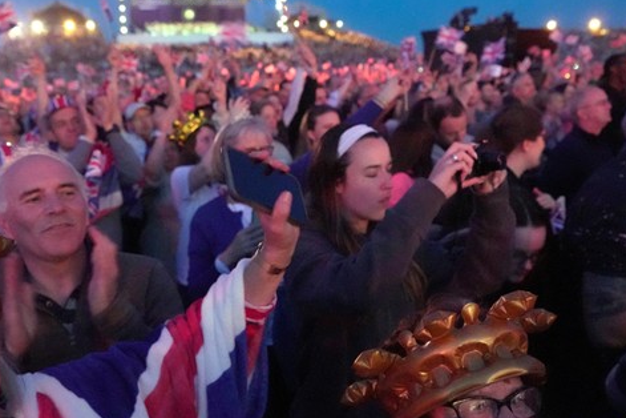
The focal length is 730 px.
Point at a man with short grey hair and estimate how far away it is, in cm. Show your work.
Position in the image: (68, 268)
Opposite edges: (9, 159), (108, 345)
Size in pixels = sqrt((108 - 9)^2 + (345 - 159)^2) = 211 px
True size ≈ 41.6 cm
Depth = focal length * true size / size in pixels = 730 * 41.6 / 211 = 143.9 cm
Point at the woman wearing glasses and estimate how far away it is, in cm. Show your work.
Position in the image: (225, 213)
Opposite edges: (201, 297), (251, 117)
Size in pixels = sqrt((251 - 201)^2 + (297 - 117)^2) = 187 px
True size ≈ 53.8 cm
Depth = focal length * true size / size in pixels = 730 * 53.8 / 187 = 210.0 cm
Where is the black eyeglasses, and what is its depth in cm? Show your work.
Position in the image: (493, 406)
Opposite edges: (455, 413), (540, 400)
Size in pixels = sqrt((540 - 455)^2 + (413 - 400)^2) = 86 px
True size ≈ 11.5 cm
Depth = focal length * true size / size in pixels = 730 * 11.5 / 86 = 97.6 cm
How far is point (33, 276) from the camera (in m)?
1.44
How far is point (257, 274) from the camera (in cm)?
113.0
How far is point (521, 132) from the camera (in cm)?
208.6
